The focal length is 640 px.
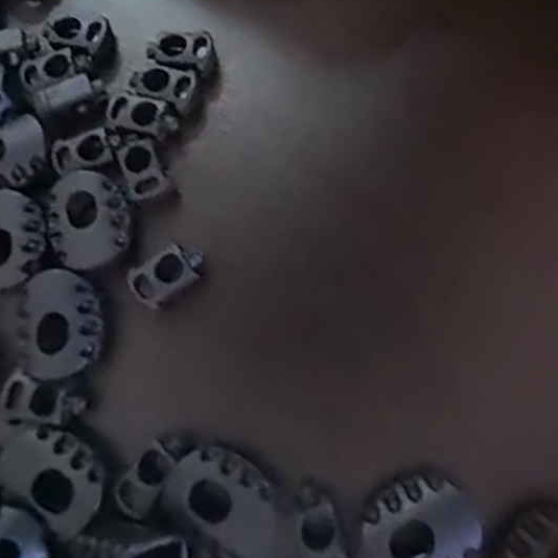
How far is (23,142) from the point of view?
142 mm

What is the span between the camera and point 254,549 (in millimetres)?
128

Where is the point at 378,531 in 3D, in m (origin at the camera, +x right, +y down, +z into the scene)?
(0.018, 0.044, 0.127)

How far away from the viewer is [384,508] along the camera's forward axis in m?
0.129

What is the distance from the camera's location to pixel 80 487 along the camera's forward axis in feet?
0.435

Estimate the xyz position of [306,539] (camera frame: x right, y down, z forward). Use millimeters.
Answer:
(5, 46, 129)

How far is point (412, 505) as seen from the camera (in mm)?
128

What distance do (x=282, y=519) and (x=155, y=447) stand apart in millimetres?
28

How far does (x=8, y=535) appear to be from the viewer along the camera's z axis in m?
0.128

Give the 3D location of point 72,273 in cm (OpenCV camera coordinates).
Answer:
(-4.3, -0.2, 13.8)

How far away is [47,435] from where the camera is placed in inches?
5.30

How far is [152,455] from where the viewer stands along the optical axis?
0.442ft

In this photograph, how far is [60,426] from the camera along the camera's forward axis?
0.135m

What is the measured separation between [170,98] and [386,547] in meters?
0.101

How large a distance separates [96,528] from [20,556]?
13 millimetres
